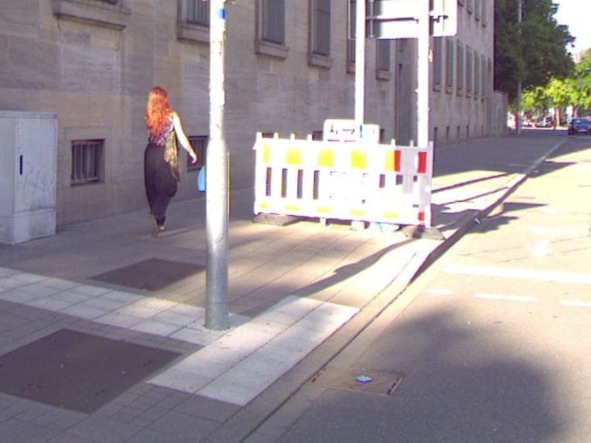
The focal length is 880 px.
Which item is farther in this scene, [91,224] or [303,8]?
[303,8]

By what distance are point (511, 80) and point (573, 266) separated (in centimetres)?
6466

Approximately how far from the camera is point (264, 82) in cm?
1633

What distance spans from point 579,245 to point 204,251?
183 inches

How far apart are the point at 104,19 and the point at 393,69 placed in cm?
1720

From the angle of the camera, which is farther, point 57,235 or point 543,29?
point 543,29

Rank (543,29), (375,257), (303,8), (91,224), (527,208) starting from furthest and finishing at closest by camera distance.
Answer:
(543,29), (303,8), (527,208), (91,224), (375,257)

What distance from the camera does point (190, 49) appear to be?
1309 centimetres

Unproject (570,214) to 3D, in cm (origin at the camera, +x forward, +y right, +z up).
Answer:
(1437, 407, 15)

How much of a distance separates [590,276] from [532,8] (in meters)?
73.3

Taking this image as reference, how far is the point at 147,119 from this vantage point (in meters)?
9.58

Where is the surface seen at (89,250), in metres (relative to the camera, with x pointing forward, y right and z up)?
(8.42, -2.00, -0.29)

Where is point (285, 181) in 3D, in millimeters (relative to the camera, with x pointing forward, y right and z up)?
(16491, -214, 720)

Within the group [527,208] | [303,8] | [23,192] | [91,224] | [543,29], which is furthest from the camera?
[543,29]

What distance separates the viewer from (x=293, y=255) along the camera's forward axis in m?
9.07

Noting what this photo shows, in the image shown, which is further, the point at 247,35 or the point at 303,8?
the point at 303,8

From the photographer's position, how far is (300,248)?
946cm

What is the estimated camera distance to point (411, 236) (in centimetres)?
1054

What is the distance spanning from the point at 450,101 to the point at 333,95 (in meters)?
18.8

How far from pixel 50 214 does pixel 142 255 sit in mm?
1319

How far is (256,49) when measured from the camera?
1578 cm

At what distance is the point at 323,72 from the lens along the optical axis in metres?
20.0

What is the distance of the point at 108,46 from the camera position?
34.9ft
